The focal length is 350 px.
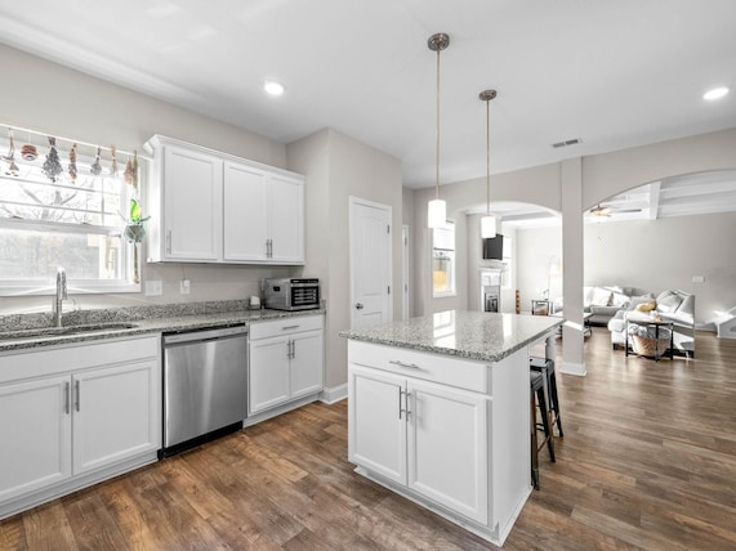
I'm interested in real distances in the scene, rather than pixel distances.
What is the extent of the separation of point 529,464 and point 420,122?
3023mm

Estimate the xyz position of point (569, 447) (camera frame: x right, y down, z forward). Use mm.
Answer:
(1450, 1240, 2477)

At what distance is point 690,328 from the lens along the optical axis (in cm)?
515

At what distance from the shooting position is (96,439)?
2058 millimetres

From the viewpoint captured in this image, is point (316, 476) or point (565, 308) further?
point (565, 308)

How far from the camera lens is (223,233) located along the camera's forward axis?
3010mm

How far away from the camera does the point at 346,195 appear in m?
3.60

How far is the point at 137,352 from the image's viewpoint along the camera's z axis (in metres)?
2.22

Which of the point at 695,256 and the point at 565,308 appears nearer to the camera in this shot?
the point at 565,308

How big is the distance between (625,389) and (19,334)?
518cm

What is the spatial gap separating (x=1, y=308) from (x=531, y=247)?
10603mm

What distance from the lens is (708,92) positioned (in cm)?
281

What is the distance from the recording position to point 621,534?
1.63m

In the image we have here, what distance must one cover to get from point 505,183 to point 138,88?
4380 mm

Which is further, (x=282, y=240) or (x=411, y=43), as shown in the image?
(x=282, y=240)

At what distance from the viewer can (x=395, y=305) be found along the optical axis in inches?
170

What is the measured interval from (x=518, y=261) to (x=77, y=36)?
10.3 metres

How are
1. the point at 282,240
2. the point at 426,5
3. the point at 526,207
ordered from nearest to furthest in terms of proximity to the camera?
1. the point at 426,5
2. the point at 282,240
3. the point at 526,207

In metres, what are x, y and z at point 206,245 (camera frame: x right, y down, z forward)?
(-1.35, -0.25, 2.91)

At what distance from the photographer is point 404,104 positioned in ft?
10.1

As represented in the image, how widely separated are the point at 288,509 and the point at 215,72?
2926 mm

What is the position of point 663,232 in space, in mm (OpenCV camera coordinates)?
(6930, -1014, 8045)

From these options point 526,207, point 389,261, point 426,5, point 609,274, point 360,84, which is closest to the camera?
point 426,5
